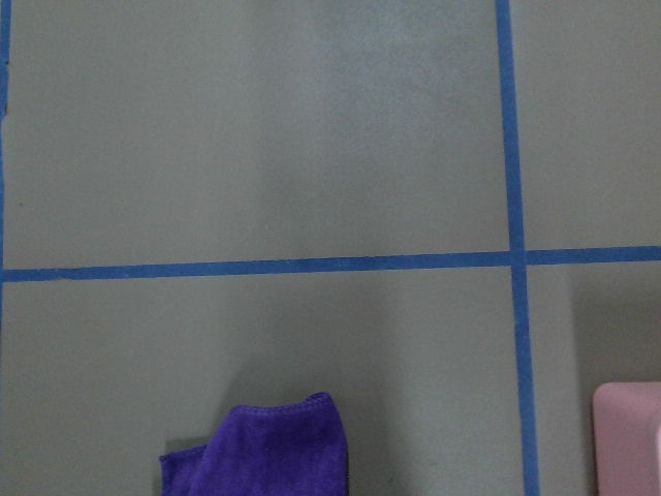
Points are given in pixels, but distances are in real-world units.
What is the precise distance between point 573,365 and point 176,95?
1.146 feet

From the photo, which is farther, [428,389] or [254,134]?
[254,134]

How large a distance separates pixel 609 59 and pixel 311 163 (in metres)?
0.22

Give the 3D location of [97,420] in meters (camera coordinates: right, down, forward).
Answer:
(-0.179, 0.133, 0.365)

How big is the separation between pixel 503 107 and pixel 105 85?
30.7 centimetres

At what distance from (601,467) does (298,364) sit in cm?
20.6

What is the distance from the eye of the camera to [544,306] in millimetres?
324

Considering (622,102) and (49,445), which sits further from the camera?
(49,445)

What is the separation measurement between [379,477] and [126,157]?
0.30 meters

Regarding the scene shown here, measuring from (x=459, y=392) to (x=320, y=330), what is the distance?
10.5cm

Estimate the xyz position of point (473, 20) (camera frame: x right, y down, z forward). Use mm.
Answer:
(102, -163, 343)

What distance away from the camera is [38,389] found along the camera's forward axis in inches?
14.72

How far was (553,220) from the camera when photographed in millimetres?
326

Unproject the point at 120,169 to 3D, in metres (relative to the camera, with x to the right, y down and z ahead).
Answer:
(-0.166, -0.060, 0.375)

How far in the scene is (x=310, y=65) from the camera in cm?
35.8

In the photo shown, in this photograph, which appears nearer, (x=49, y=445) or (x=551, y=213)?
(x=551, y=213)

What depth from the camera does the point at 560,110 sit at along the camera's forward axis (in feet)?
1.08

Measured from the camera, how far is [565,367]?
320 millimetres

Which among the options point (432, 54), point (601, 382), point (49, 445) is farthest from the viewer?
point (49, 445)

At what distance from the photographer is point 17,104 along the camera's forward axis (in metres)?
0.39

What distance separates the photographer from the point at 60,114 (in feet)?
1.27

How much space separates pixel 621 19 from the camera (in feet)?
1.08

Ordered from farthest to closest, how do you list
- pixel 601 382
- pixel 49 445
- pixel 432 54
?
pixel 49 445 > pixel 432 54 > pixel 601 382
